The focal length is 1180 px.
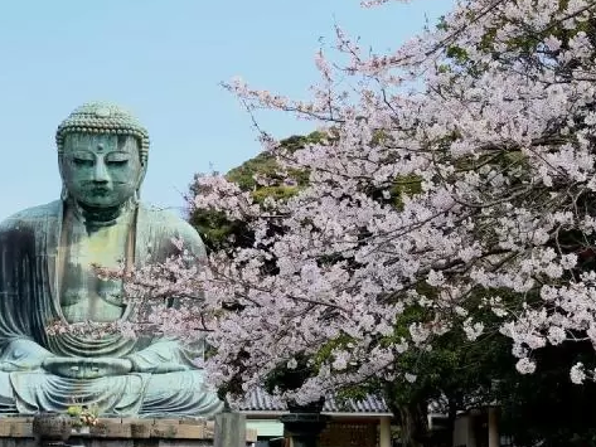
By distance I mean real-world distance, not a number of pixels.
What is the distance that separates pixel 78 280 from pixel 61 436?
12.9 ft

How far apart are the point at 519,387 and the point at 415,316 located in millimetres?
1008

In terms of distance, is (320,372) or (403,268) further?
(320,372)

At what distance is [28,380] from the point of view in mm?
20293

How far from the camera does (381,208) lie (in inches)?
357

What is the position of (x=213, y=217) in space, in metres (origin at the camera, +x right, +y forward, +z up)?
(-1.97, 27.87, 0.15)

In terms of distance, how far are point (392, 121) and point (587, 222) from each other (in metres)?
2.17

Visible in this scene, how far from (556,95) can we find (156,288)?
183 inches

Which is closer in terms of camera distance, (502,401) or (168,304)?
(502,401)

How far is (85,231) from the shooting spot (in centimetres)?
2216

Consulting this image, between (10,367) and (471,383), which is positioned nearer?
(471,383)

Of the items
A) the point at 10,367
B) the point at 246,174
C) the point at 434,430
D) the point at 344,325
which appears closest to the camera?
the point at 344,325

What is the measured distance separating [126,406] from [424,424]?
913cm

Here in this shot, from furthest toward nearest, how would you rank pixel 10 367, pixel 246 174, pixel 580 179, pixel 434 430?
pixel 246 174, pixel 10 367, pixel 434 430, pixel 580 179

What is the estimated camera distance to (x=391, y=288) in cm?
857

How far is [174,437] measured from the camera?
1948cm

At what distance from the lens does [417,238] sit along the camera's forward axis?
27.5 ft

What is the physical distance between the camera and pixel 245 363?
35.5 ft

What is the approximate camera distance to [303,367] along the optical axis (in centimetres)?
1142

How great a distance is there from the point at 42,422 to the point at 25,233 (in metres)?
4.62

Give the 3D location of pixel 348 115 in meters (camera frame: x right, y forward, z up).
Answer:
(0.40, 9.38, 0.87)

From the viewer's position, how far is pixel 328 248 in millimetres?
8884

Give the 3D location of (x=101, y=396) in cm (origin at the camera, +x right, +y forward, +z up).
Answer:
(-325, 2004, -286)
